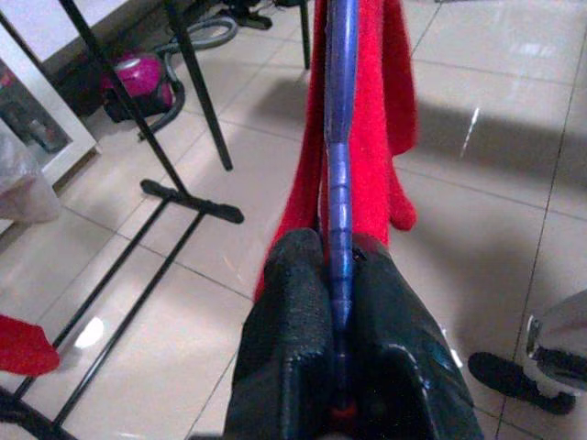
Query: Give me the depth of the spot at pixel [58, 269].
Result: Approx. 98.1 centimeters
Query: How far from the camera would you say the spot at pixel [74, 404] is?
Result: Approx. 79.3 centimeters
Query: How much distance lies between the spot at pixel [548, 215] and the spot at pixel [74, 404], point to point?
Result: Approx. 117.3 centimeters
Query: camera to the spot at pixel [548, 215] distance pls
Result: Approx. 90.6 centimeters
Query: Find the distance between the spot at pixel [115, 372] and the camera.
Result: Approx. 82.3 centimeters
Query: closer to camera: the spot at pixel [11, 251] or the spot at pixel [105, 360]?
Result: The spot at pixel [105, 360]
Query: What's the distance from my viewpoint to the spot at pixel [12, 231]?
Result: Approx. 106.1 centimeters
